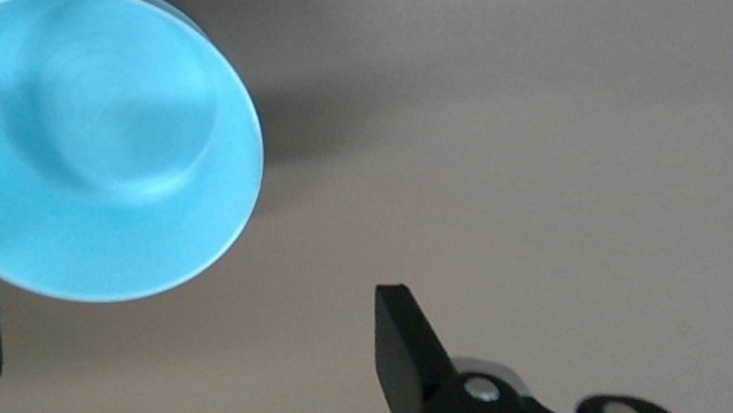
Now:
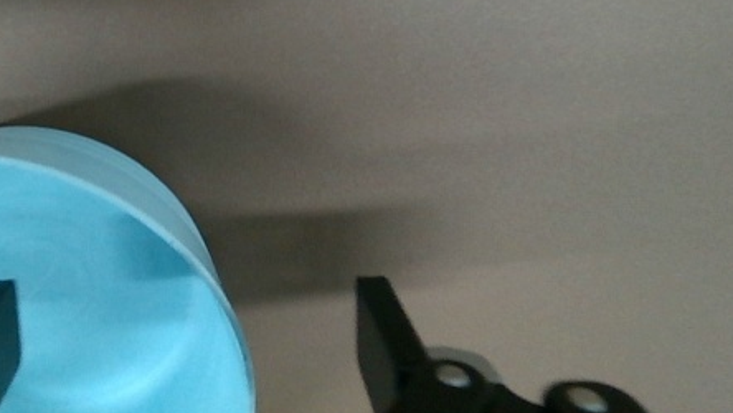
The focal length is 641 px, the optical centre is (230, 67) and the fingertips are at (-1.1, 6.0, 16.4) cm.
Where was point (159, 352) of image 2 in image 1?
[192, 153]
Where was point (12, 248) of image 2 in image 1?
[87, 75]
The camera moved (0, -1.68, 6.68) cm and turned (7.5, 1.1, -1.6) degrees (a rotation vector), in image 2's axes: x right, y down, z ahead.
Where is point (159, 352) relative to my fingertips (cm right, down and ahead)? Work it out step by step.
Match in image 1: (192, 153)
Lens distortion: small
Corrected for the turn = (192, 153) rotated by (-7.5, -1.1, 1.6) degrees = (175, 239)
Disparity in y = 239 − 352 = -113 px
Pixels from centre = 239 − 67 = 172 px
Depth = (focal length × move down − pixels from centre × move ahead) / disparity = (641 × (-1.68) − 172 × 6.68) / (-113) = (-1076.88 − 1148.96) / (-113) = -2225.84 / (-113) = 19.7 cm
Right of the camera = (x − centre x) × depth / focal length = (159 − 230) × 19.7 / 641 = -2.2 cm
Down from the camera = (y − centre y) × depth / focal length = (352 − 67) × 19.7 / 641 = 8.8 cm
Offset = (right, down, depth) − fingertips = (-2.2, 8.8, 19.7) − (-1.1, 6.0, 16.4) = (-1.1, 2.8, 3.3) cm
Between the fingers? no
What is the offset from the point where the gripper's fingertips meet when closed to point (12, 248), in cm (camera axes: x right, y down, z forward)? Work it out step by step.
Match in image 1: (87, 75)
Lens distortion: small
Corrected for the turn = (87, 75) rotated by (-7.5, -1.1, 1.6) degrees = (71, 156)
Disparity in y = 156 − 248 = -92 px
Pixels from centre = 156 − 67 = 89 px
Depth = (focal length × move down − pixels from centre × move ahead) / disparity = (641 × (-1.68) − 89 × 6.68) / (-92) = (-1076.88 − 594.52) / (-92) = -1671.4 / (-92) = 18.2 cm
Right of the camera = (x − centre x) × depth / focal length = (12 − 230) × 18.2 / 641 = -6.2 cm
Down from the camera = (y − centre y) × depth / focal length = (248 − 67) × 18.2 / 641 = 5.1 cm
Offset = (right, down, depth) − fingertips = (-6.2, 5.1, 18.2) − (-1.1, 6.0, 16.4) = (-5.1, -0.9, 1.8) cm
Between the fingers? no
